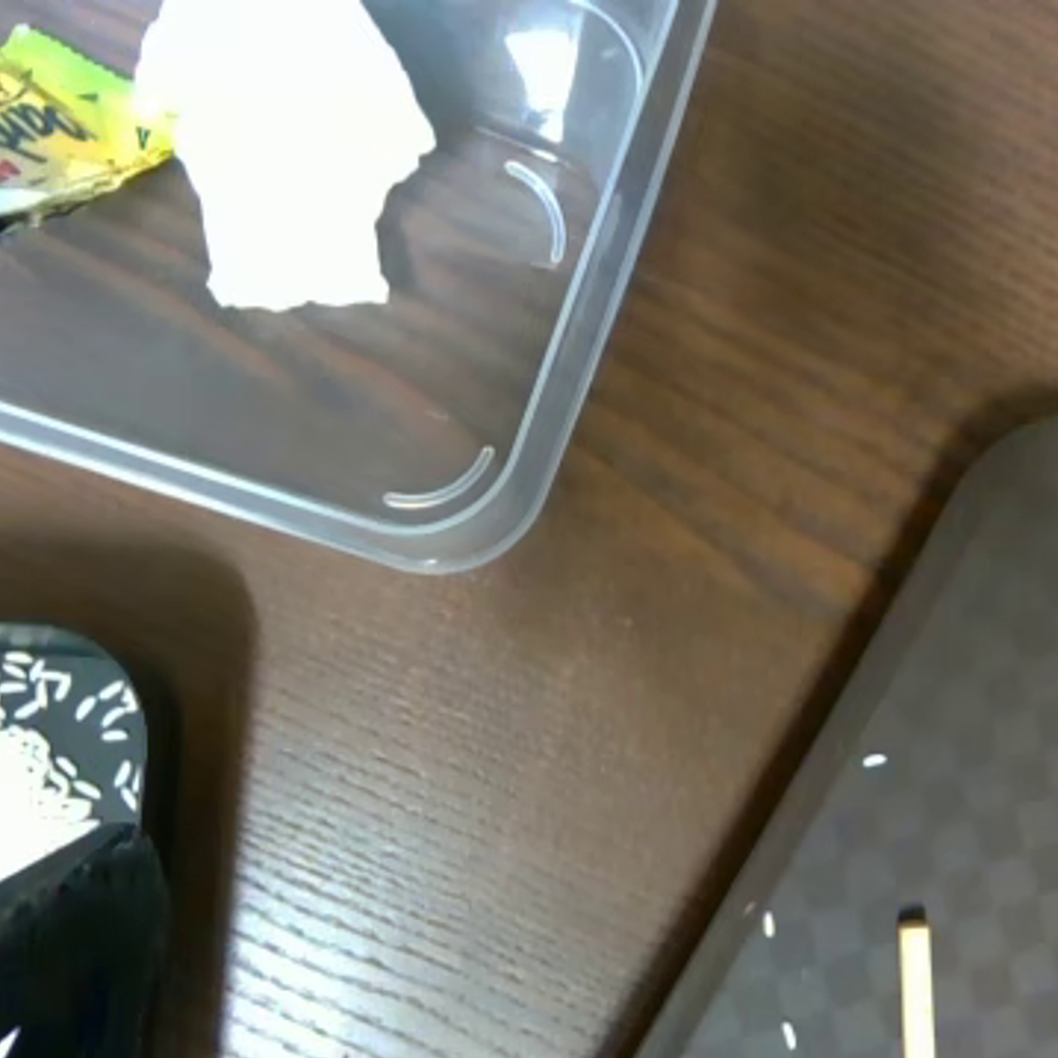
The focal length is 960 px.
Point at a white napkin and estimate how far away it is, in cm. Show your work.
Location: (275, 78)
Endpoints: (178, 154), (422, 154)
Size in pixels = 422 - 178 = 244 px
Actual size: about 6.1 cm
Depth = focal length * actual size / size in pixels = 960 * 6.1 / 244 = 24.0 cm
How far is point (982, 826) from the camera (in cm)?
26.0
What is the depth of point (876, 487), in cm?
26.8
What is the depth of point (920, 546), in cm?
26.8
